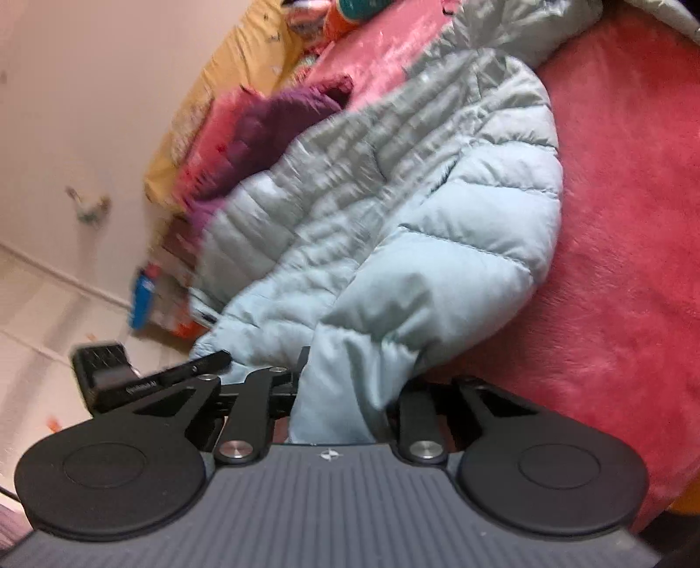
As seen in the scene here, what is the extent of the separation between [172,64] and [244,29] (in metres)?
0.43

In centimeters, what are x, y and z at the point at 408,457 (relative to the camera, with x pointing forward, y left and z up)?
(6.0, -1.3, -3.5)

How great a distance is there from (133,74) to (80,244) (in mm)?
1041

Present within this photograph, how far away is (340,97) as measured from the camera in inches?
20.26

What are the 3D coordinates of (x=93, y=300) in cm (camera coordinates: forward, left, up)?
(154.4, 154.0, -6.5)

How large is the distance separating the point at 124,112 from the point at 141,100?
0.12 metres

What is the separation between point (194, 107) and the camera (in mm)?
1122

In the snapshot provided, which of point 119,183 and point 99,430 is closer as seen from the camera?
point 99,430

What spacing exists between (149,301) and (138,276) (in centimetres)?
22.9

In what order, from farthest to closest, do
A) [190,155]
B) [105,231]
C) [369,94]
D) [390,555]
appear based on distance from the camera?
[105,231], [190,155], [369,94], [390,555]

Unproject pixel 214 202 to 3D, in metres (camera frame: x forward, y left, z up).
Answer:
(0.575, 0.255, 0.167)

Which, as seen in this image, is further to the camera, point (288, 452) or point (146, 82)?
point (146, 82)

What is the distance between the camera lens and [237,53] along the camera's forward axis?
132.5cm

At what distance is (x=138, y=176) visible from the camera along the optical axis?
145.7 centimetres

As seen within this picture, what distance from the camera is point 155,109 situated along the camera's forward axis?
1.34 meters

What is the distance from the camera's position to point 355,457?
0.06 metres

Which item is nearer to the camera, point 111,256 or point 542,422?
point 542,422

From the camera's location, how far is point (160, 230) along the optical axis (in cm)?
161.6

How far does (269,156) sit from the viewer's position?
0.51 m

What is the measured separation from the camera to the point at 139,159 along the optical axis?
4.664ft

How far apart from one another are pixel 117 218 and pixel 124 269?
1.027ft

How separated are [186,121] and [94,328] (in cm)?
119.8

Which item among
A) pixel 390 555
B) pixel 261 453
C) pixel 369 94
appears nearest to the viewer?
pixel 390 555
